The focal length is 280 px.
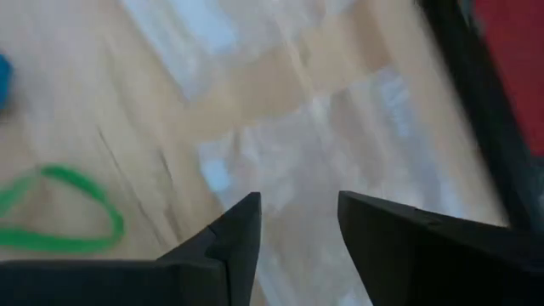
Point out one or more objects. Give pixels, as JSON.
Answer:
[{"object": "clear bag", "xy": [323, 144]}, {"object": "green band", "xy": [59, 216]}]

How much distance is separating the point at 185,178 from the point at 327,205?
0.267ft

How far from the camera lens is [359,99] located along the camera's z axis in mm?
187

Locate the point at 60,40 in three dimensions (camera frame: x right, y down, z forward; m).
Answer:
(-0.094, -0.051, 0.120)

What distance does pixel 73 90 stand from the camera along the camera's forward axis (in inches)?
4.68

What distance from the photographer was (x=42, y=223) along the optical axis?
10.6 centimetres

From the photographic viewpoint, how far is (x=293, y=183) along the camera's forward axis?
155 mm

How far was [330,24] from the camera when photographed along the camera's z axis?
7.42 inches

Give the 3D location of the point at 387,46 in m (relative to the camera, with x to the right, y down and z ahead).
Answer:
(0.087, -0.083, 0.210)

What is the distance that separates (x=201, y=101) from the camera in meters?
0.14

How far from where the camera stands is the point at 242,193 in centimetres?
14.2

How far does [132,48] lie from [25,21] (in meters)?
0.04

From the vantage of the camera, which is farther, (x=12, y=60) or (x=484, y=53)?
(x=484, y=53)

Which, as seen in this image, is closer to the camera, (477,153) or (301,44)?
(301,44)

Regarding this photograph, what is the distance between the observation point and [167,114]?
134 millimetres

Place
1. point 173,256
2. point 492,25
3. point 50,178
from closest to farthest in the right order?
1. point 173,256
2. point 50,178
3. point 492,25

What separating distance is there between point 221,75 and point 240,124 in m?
0.03

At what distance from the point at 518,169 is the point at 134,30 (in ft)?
0.93
